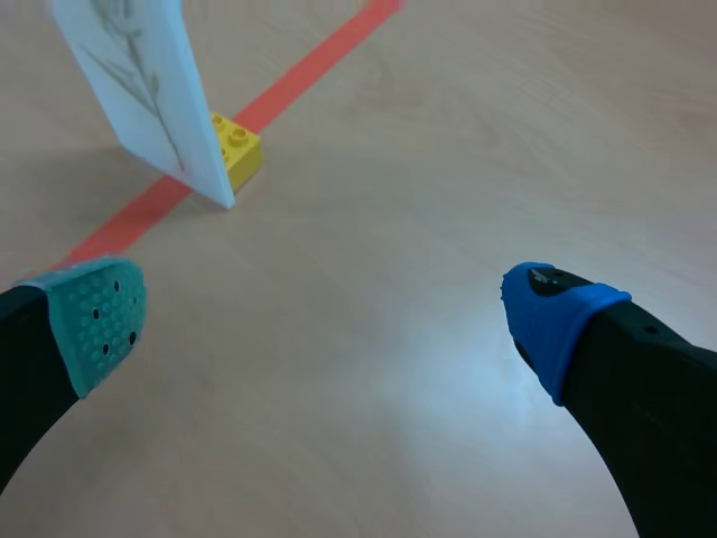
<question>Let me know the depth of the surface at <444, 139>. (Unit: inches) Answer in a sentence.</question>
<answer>The surface at <444, 139> appears at a camera distance of 10.6 in.</answer>
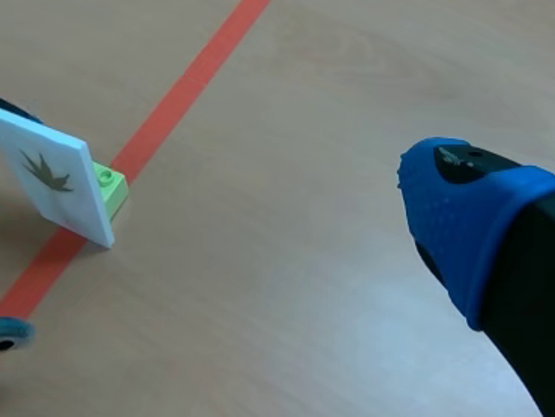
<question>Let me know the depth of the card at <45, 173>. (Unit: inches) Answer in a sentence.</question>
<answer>The card at <45, 173> appears at a camera distance of 11.7 in.</answer>
